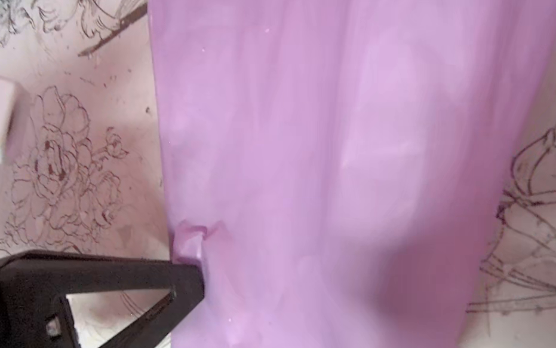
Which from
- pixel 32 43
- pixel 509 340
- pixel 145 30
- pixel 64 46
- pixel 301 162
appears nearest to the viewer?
pixel 509 340

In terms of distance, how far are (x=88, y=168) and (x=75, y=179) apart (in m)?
0.015

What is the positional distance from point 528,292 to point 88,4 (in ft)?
0.915

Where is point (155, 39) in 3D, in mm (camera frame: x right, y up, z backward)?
(-64, 66, -207)

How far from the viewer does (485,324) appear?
13.1 cm

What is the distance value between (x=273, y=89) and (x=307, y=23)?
27mm

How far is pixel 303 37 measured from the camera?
0.483 ft

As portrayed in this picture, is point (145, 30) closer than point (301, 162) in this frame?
No

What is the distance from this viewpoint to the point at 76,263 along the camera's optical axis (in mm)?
161

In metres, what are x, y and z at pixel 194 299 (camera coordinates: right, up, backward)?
(-0.038, -0.053, -0.182)

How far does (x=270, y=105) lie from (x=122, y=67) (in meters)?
0.123

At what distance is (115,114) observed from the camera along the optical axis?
9.46 inches

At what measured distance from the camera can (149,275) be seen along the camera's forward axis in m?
0.172

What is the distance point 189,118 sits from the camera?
194 mm

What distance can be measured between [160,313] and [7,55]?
0.267 metres

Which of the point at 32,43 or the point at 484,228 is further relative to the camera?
the point at 32,43

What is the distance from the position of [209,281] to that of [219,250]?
1.4 cm

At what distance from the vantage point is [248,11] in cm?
16.4

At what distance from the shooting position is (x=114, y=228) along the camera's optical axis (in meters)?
0.237

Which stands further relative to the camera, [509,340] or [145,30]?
[145,30]

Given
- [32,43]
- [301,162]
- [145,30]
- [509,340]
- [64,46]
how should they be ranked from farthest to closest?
[32,43]
[64,46]
[145,30]
[301,162]
[509,340]

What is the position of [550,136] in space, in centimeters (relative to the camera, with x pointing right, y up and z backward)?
(8.2, 1.1, -12.2)

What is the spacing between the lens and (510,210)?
5.03 inches
